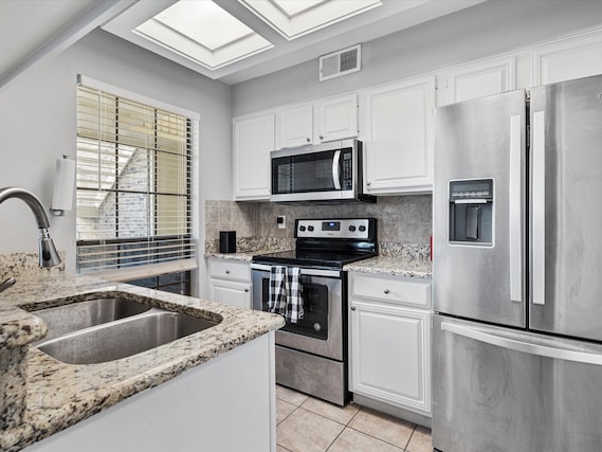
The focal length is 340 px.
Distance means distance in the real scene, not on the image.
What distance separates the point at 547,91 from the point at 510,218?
0.55 meters

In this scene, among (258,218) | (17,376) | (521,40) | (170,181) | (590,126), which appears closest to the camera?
(17,376)

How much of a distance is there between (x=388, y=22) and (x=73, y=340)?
244cm

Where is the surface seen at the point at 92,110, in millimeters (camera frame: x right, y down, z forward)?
(-1377, -762, 2235)

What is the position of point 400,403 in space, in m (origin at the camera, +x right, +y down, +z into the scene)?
(0.60, 1.07, 2.01)

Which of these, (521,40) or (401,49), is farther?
(401,49)

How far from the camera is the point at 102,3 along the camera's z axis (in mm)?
817

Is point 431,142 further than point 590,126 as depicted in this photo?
Yes

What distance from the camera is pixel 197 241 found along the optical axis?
2.90 metres

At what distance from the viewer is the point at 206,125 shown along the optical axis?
9.77 ft

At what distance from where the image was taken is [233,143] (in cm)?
319

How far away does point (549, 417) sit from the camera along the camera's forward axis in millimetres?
1392

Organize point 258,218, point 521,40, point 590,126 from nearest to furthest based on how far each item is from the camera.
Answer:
point 590,126
point 521,40
point 258,218

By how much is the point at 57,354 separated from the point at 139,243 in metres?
1.63

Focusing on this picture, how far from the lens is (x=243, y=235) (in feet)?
10.9

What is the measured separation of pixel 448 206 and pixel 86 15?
62.2 inches

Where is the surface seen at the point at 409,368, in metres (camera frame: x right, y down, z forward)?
(0.64, 0.84, 1.97)

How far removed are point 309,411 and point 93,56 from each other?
2.70 metres

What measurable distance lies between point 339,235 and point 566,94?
5.71ft

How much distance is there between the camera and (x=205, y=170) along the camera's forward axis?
2.96 m

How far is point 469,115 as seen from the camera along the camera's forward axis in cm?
159

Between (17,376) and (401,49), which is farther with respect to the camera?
(401,49)

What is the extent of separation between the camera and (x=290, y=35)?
2.04 m
